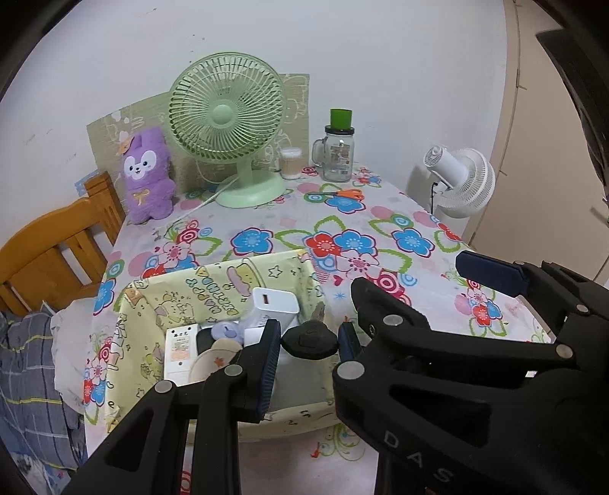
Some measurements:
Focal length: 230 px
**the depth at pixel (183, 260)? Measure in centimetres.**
36.3 cm from the camera.

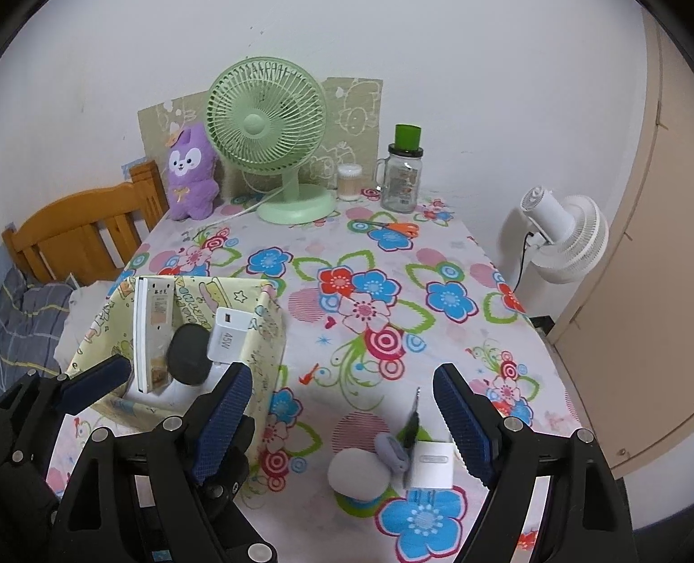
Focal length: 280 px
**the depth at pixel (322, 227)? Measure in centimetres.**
52.4 cm from the camera.

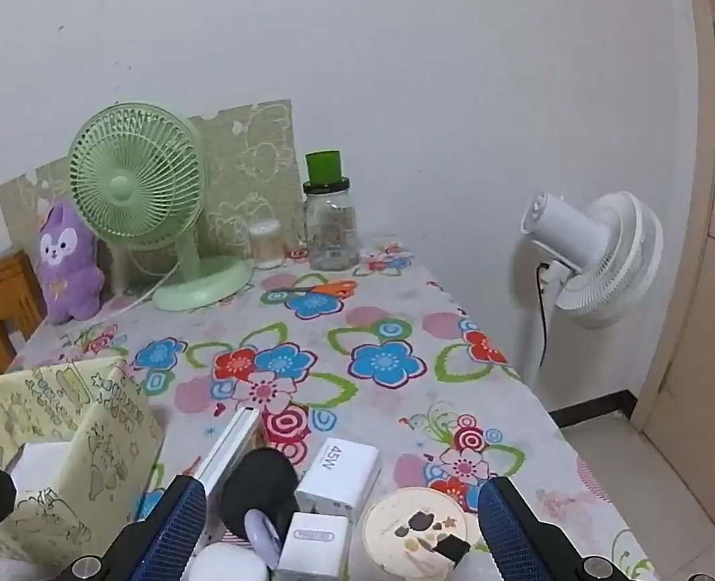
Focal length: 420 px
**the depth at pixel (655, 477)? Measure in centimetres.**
99.4 cm from the camera.

